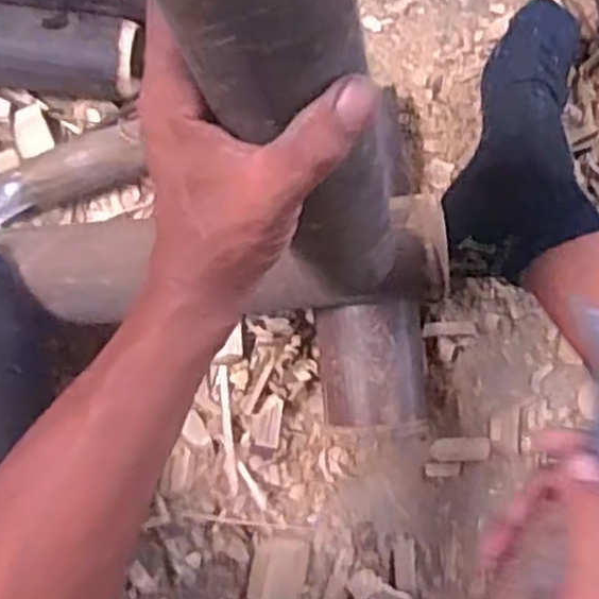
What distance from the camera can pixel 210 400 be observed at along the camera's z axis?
64.7 cm

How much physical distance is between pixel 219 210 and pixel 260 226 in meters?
0.02

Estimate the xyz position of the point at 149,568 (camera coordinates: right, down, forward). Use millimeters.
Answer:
(-114, 207, 643)

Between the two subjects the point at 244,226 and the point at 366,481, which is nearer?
the point at 244,226

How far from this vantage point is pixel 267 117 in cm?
29.5

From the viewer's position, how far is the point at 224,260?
0.34m

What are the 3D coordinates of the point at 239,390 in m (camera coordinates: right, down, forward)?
(-0.046, 0.071, 0.644)

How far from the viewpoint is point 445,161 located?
26.10 inches

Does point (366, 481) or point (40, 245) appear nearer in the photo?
point (40, 245)

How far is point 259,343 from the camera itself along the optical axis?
640 millimetres

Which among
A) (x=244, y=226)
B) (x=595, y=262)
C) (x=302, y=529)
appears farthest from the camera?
(x=302, y=529)

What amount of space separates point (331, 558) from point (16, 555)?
35.4cm

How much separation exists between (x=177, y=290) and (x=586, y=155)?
17.23 inches

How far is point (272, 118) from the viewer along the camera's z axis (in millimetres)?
294

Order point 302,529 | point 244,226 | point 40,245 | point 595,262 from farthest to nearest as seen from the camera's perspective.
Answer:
point 302,529 → point 40,245 → point 595,262 → point 244,226

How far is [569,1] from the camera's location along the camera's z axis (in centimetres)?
66.8

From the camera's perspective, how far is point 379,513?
0.64m

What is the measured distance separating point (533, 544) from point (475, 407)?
0.29 m

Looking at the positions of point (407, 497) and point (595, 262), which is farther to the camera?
point (407, 497)

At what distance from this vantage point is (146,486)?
1.170 ft

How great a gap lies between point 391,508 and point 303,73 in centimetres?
44.6

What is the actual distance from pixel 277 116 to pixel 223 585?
1.486 ft

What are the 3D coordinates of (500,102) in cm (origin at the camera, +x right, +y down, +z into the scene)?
(15.3, -15.0, 58.2)
